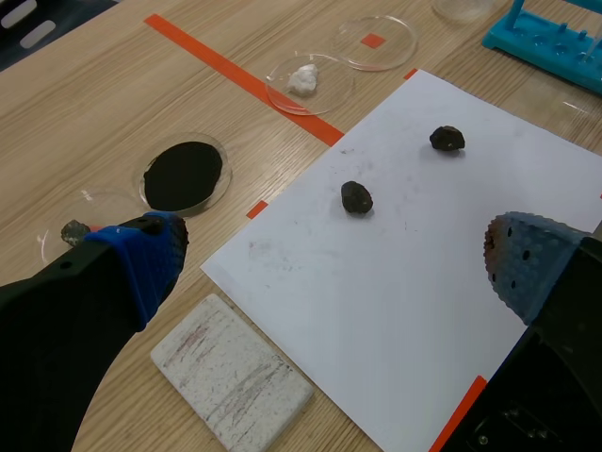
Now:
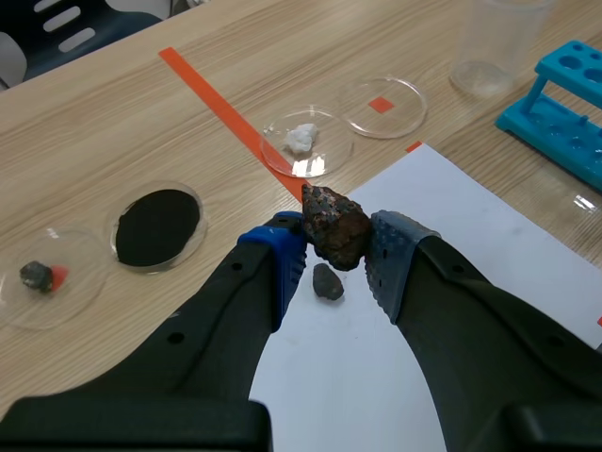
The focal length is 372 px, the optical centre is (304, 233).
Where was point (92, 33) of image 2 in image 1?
[53, 26]
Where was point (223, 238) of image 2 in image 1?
[248, 177]
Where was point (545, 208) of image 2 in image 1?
[540, 110]
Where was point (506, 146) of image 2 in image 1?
[495, 62]
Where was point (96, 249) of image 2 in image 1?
[128, 205]
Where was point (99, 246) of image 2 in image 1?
[130, 202]
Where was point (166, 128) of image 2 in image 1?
[170, 89]
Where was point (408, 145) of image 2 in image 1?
[405, 73]
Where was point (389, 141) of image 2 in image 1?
[387, 71]
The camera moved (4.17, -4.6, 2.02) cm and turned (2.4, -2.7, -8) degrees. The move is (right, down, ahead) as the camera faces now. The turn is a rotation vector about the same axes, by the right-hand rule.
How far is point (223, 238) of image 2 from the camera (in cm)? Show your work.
Match in image 1: (248, 177)
Lens distortion: small
Corrected for the turn = (248, 177) rotated by (-2.4, 2.7, 8) degrees = (273, 187)
Disparity in y = 187 - 238 = -51 px
Pixels from centre = 187 - 233 = -46 px
Depth = (focal length × move down - pixels from centre × move ahead) / disparity = (372 × (-4.6) - (-46) × 2.02) / (-51) = (-1711.2 - (-92.92)) / (-51) = -1618.28 / (-51) = 31.7 cm
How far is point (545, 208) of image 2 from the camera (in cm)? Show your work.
Match in image 1: (540, 110)
Lens distortion: small
Corrected for the turn = (540, 110) rotated by (-2.4, 2.7, 8) degrees = (577, 159)
Disparity in y = 159 - 208 = -49 px
Pixels from centre = 159 - 233 = -74 px
Depth = (focal length × move down - pixels from centre × move ahead) / disparity = (372 × (-4.6) - (-74) × 2.02) / (-49) = (-1711.2 - (-149.48)) / (-49) = -1561.72 / (-49) = 31.9 cm
